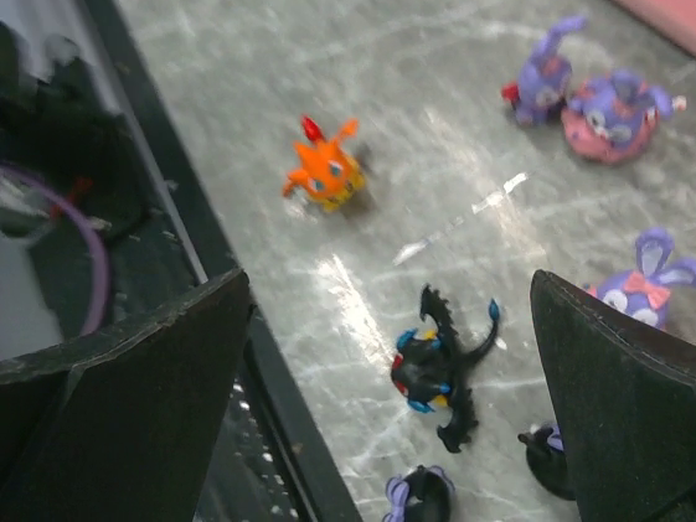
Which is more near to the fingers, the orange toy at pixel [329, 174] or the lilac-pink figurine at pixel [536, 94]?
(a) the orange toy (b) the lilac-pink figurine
a
